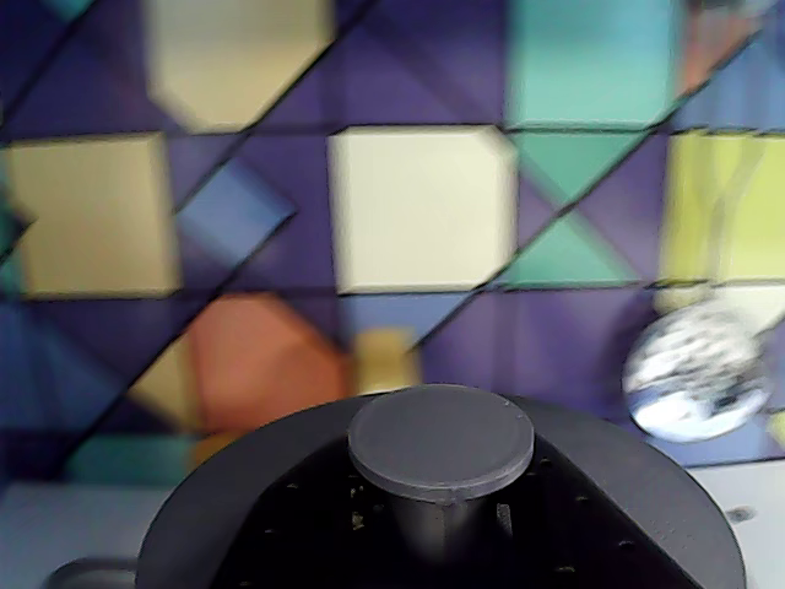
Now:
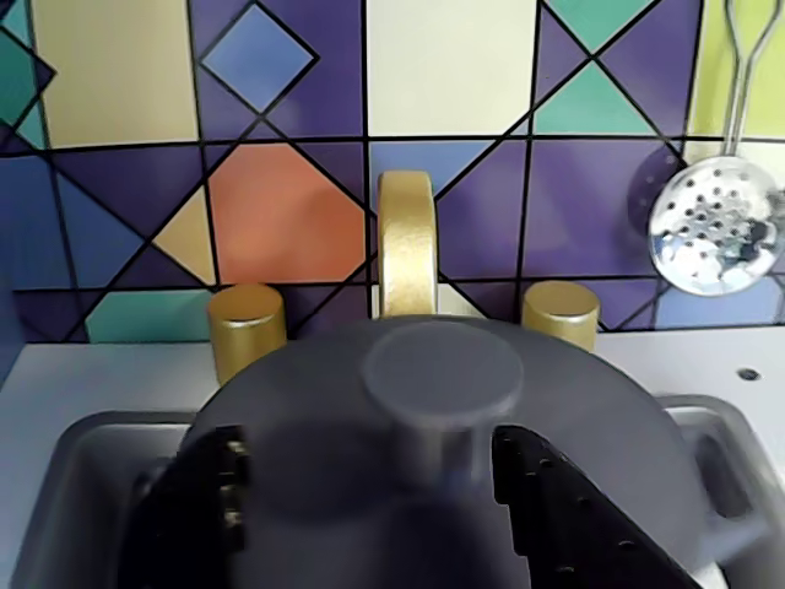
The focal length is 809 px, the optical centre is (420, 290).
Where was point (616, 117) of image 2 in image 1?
[596, 263]
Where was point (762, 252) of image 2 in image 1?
[748, 393]
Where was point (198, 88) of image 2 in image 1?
[179, 238]
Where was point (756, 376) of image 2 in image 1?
[750, 514]
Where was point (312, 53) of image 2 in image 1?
[293, 205]
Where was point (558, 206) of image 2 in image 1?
[541, 351]
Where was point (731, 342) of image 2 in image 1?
[721, 481]
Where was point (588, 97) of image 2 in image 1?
[569, 244]
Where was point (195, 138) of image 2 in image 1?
[178, 285]
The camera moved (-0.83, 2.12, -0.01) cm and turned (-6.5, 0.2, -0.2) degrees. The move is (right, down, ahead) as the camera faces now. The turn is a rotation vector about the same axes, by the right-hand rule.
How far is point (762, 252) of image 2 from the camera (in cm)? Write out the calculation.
Match in image 1: (748, 393)
Lens distortion: too large to triangulate
Estimated depth: about 31.7 cm
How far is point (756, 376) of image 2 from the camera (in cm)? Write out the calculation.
Match in image 1: (750, 514)
Lens distortion: too large to triangulate
Estimated depth: about 33.0 cm
